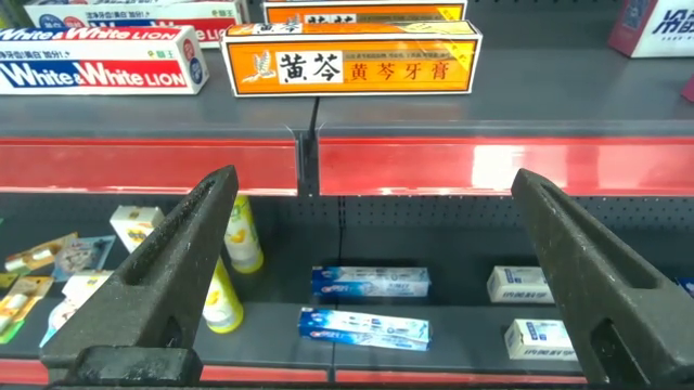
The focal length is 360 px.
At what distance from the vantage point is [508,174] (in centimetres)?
25.1
